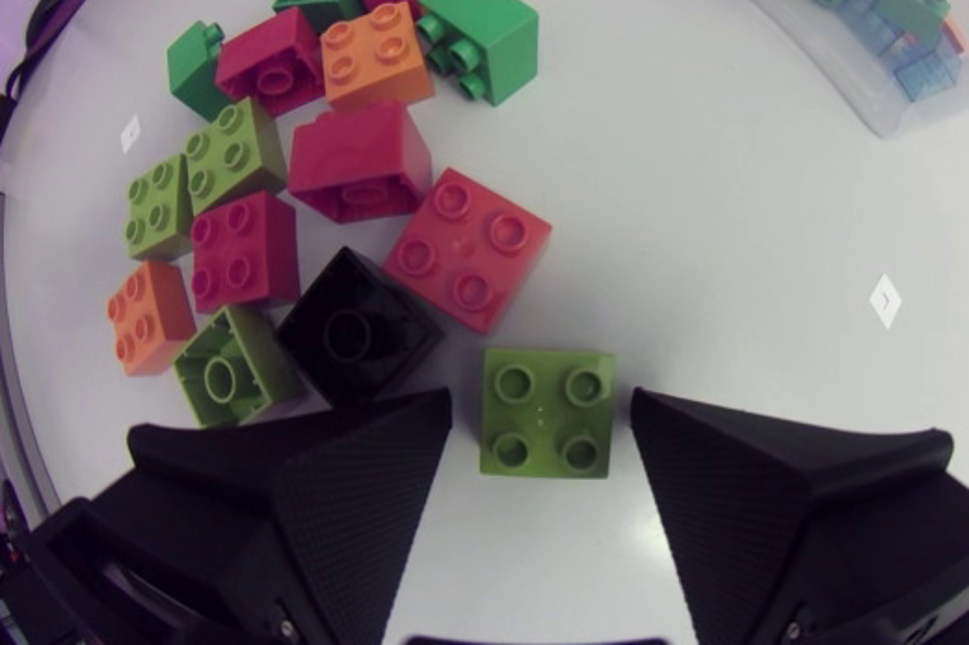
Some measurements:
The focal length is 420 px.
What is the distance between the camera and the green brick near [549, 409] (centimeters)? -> 9.7
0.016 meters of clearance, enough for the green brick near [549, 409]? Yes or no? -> no
